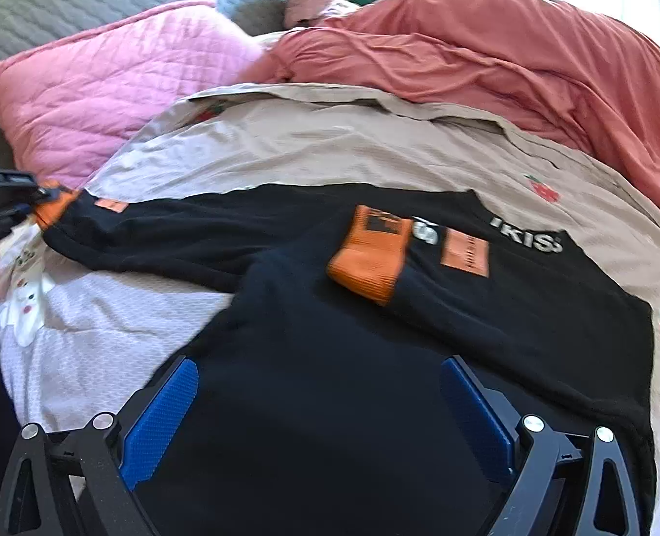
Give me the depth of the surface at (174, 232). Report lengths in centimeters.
25.4 centimeters
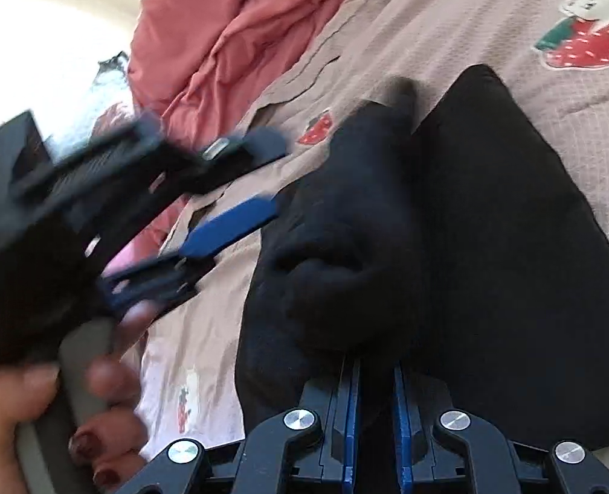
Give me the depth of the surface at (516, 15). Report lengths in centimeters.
20.5 centimeters
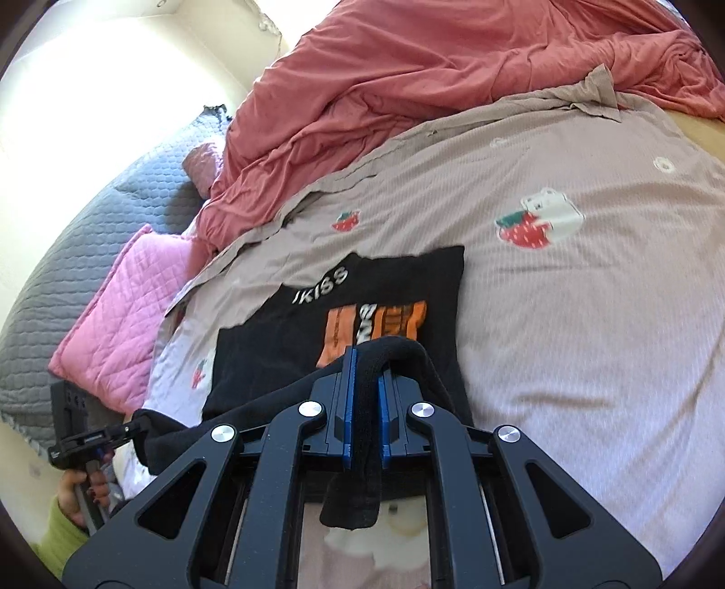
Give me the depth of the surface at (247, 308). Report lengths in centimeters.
48.1 centimeters
